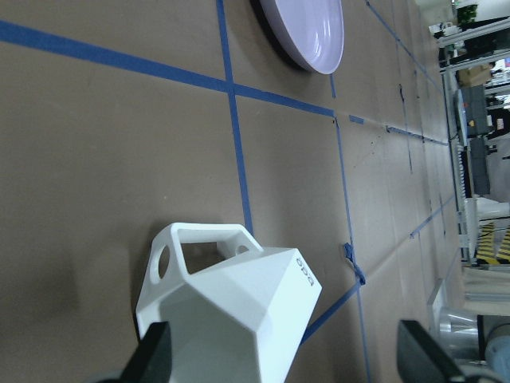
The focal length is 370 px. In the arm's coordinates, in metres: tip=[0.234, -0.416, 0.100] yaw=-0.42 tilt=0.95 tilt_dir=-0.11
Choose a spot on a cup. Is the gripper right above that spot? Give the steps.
Cup: at (231, 315)
Where the gripper would land: (235, 318)
Error right in the picture ≈ -0.001 m
Error up in the picture ≈ 0.002 m
Picture right, in the arm's axes = (cos(yaw), sin(yaw)) = (cos(-0.42), sin(-0.42)) = (0.913, -0.408)
Picture up, in the arm's axes = (-sin(yaw), cos(yaw)) = (0.408, 0.913)
Move = error right × picture right + error up × picture up = -0.001 × (0.913, -0.408) + 0.002 × (0.408, 0.913) = (0.000, 0.002) m
Target = tip + move = (0.234, -0.416) + (0.000, 0.002) = (0.234, -0.414) m
Length of the move = √(0.000² + 0.002²) = 0.002 m
Lined up (within 0.02 m)? 0.002 < 0.02, so yes
